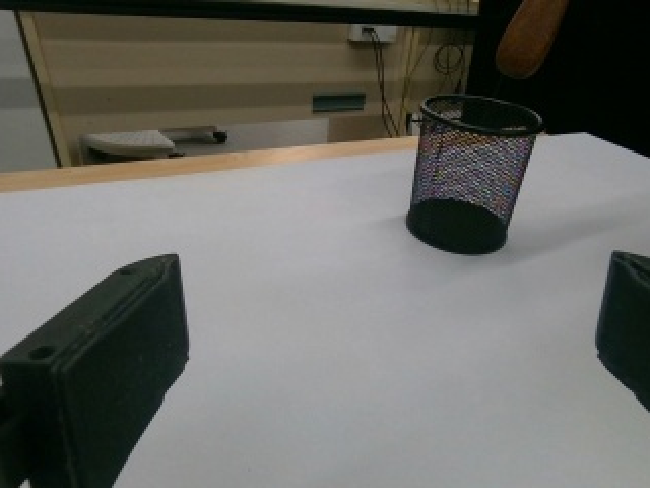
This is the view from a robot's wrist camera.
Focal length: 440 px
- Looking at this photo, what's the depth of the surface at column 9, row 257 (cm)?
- Depth: 29.2 cm.
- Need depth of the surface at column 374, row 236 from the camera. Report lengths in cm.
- The depth is 34.3 cm.
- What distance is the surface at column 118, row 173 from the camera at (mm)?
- Roughly 458 mm from the viewpoint.
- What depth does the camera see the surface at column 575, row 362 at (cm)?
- I'd say 23.9 cm.
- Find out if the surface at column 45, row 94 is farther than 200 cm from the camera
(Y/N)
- N
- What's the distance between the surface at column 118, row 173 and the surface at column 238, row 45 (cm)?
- Approximately 104.1 cm.
